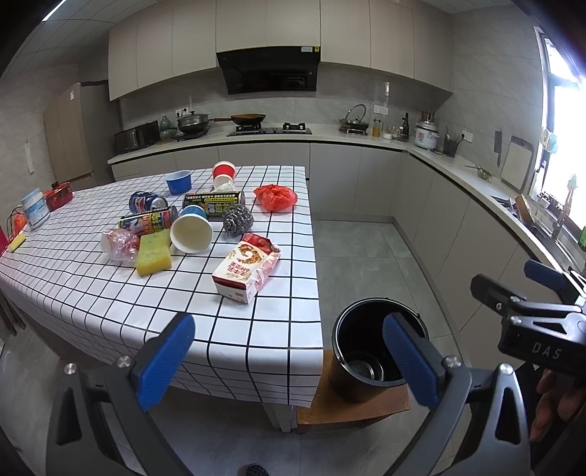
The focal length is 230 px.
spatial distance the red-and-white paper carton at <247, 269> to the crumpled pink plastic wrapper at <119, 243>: 25.6 cm.
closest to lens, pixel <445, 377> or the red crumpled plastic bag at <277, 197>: Pixel <445, 377>.
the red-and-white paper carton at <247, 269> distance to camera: 30.2 cm.
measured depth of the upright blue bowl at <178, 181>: 56.5 cm.
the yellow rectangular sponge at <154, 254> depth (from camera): 33.1 cm.
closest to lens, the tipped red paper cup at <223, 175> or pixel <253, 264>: Pixel <253, 264>.
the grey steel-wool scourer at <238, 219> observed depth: 38.7 cm.
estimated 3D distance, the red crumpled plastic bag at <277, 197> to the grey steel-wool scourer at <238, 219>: 11.2 cm.
